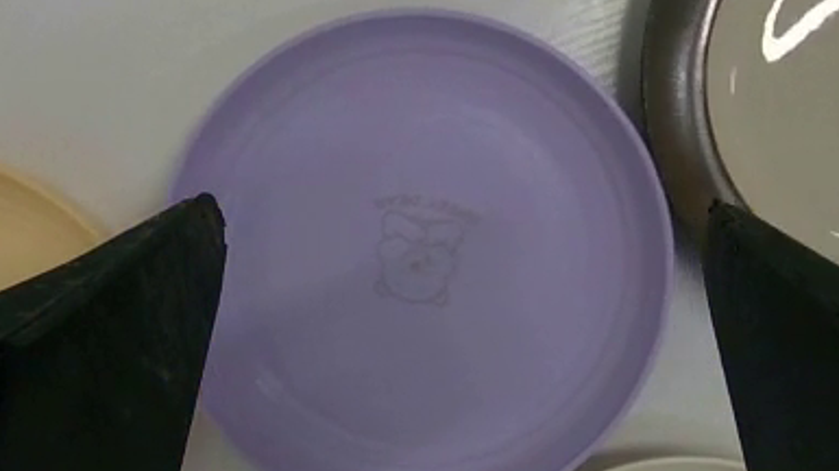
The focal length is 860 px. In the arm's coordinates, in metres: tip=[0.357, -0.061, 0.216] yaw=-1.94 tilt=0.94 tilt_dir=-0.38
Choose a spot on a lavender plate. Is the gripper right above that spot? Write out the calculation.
Lavender plate: at (443, 203)
Spot straight below the gripper: (483, 196)
Gap right in the image ≈ -0.016 m
Gap up in the image ≈ -0.003 m
Image right, in the arm's axes = (cos(yaw), sin(yaw)) = (cos(-1.94), sin(-1.94)) = (-0.361, -0.933)
Image up, in the arm's axes = (-sin(yaw), cos(yaw)) = (0.933, -0.361)
Move = gap right * image right + gap up * image up = -0.016 * (-0.361, -0.933) + (-0.003) * (0.933, -0.361) = (0.003, 0.016) m
Goal = tip + move = (0.357, -0.061) + (0.003, 0.016) = (0.360, -0.045) m
Length of the move = sqrt(0.003^2 + 0.016^2) = 0.016 m
Lined up (within 0.02 m)? 0.016 < 0.02, so yes
